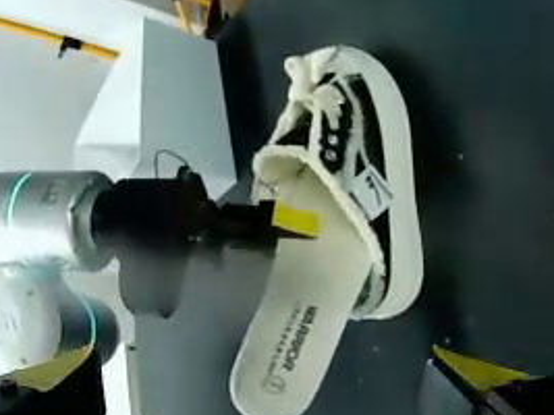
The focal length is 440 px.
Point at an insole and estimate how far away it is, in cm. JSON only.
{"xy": [316, 281], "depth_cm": 32.4}
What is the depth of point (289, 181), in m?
0.358
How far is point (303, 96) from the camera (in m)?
0.364
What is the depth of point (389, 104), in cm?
36.6
